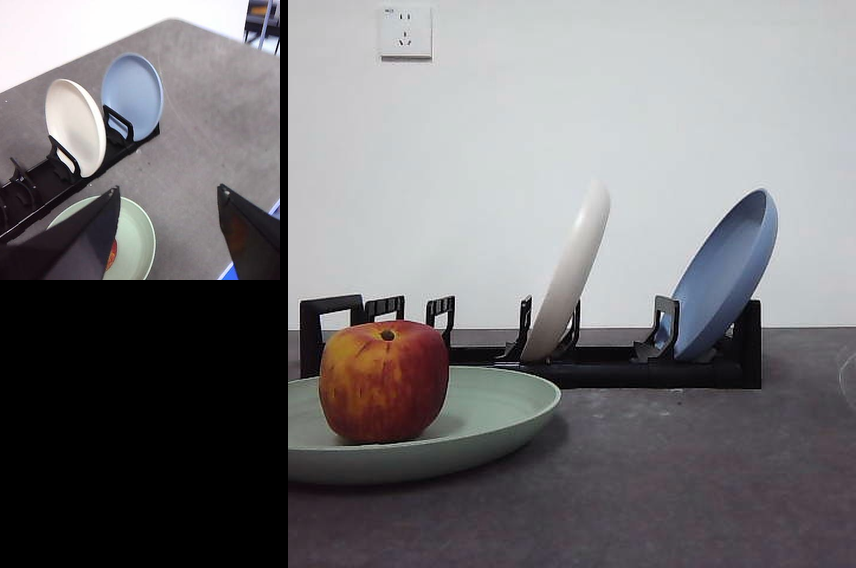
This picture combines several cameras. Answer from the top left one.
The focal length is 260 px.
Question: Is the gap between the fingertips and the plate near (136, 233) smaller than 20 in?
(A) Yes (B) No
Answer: (A) Yes

